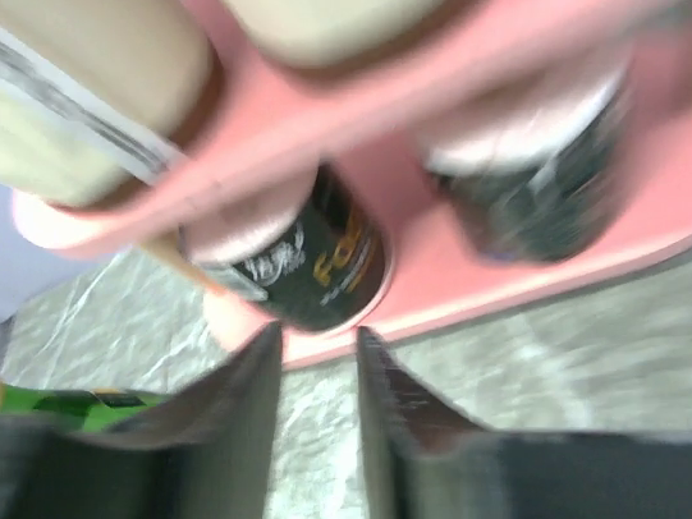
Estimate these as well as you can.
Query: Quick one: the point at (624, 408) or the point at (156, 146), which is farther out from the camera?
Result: The point at (624, 408) is further.
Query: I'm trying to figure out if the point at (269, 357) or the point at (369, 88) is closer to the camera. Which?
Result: The point at (269, 357) is in front.
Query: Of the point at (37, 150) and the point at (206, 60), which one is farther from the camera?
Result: The point at (206, 60).
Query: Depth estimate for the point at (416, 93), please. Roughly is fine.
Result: I'd say 7 inches.
